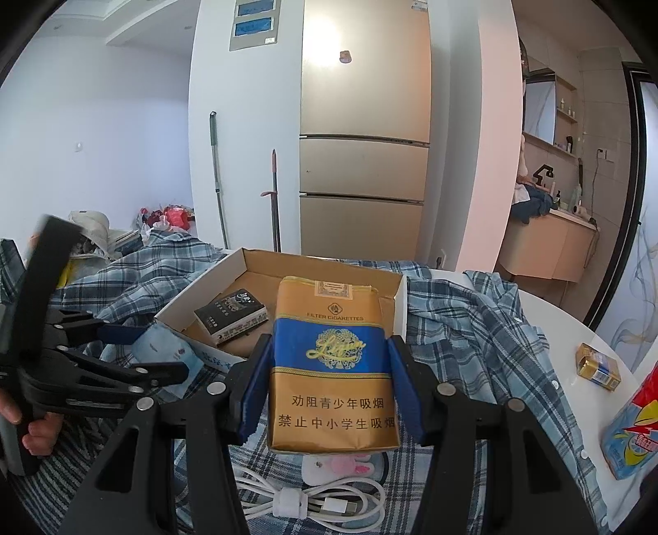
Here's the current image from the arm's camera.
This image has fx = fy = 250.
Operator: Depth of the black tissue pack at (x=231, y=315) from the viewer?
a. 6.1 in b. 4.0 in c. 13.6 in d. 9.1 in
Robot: d
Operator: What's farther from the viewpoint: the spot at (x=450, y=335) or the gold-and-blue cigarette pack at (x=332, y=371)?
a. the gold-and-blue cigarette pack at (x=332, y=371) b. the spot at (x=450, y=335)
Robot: b
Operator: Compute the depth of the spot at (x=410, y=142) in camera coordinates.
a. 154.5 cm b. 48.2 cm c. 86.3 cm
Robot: c
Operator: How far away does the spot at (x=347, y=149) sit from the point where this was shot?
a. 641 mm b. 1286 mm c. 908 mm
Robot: c
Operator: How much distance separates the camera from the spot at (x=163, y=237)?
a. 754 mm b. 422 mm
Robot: b
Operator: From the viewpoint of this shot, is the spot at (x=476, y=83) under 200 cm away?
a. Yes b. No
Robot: a
